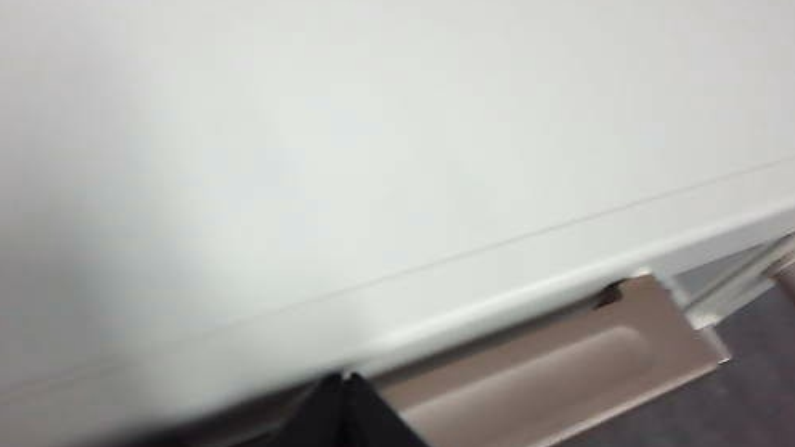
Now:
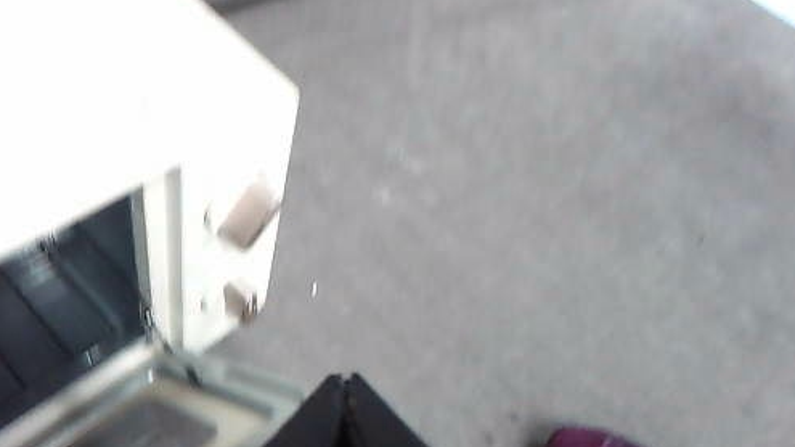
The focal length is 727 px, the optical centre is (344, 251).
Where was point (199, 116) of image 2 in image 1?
out of view
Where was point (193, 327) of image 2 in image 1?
hidden
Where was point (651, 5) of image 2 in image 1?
out of view
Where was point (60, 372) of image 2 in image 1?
hidden
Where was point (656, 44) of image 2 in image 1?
out of view
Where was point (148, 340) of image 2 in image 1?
hidden
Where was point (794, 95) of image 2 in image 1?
out of view
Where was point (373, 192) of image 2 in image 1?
hidden
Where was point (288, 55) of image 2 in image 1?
hidden
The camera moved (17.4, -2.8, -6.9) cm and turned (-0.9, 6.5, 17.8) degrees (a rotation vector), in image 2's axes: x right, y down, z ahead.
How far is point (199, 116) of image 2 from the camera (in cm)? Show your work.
Same point in image 1: out of view, so can't triangulate
Estimated depth ~ 29.8 cm
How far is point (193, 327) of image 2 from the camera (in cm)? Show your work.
Same point in image 1: hidden, so can't triangulate
Estimated depth ~ 41.2 cm
